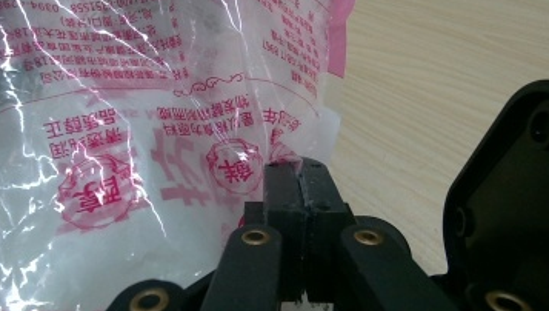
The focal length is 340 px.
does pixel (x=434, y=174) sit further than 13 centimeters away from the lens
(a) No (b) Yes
b
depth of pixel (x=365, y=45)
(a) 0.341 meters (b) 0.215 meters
a
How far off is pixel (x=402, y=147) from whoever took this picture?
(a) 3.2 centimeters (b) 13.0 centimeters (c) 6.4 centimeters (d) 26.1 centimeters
d
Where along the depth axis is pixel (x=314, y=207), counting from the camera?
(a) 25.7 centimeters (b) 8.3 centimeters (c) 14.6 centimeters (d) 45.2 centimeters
b
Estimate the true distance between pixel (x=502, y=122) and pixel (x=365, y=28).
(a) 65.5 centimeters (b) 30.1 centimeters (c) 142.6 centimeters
b
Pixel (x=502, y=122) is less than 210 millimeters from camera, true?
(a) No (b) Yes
b
